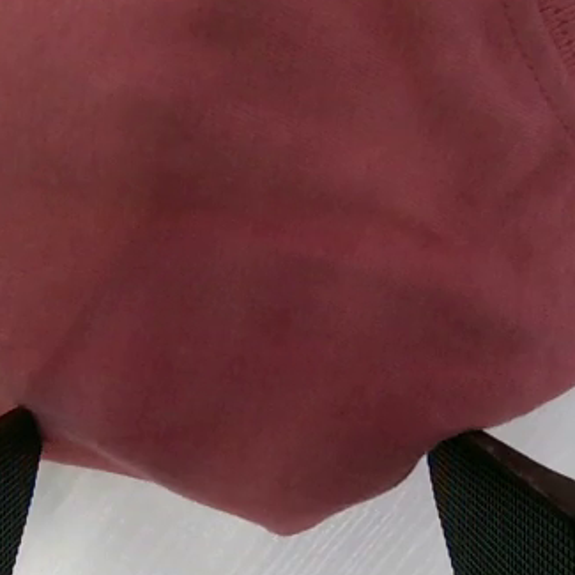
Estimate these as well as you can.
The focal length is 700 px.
| the salmon t-shirt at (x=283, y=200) side relative to gripper (left/right) | Right. |
| the salmon t-shirt distance along gripper axis | 2 cm. |
